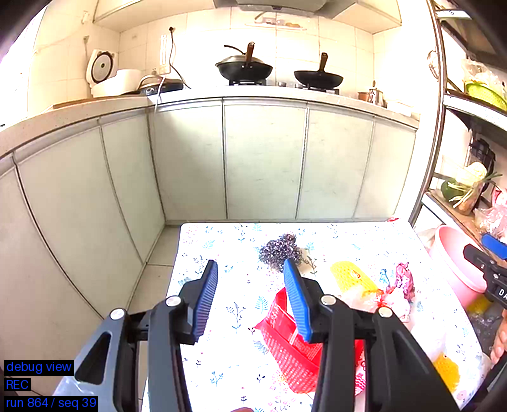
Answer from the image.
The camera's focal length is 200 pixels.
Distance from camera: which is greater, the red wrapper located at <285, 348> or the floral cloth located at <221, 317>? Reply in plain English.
the floral cloth

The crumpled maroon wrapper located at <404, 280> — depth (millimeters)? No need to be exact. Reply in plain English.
Maybe 191 mm.

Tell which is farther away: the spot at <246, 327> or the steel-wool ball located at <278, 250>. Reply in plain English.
The steel-wool ball located at <278, 250> is farther.

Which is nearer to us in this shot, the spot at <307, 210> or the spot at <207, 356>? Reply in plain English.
It looks like the spot at <207, 356> is nearer.

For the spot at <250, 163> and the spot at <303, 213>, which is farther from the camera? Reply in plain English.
That's the spot at <303, 213>.

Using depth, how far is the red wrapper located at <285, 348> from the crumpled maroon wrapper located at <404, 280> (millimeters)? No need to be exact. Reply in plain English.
Close to 181 mm.

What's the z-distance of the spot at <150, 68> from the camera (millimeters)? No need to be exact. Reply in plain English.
I'd estimate 1020 mm.

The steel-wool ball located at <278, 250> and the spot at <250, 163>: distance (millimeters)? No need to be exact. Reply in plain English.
I get 735 mm.

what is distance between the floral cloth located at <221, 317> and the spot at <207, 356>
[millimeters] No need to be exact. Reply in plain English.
Around 58 mm.

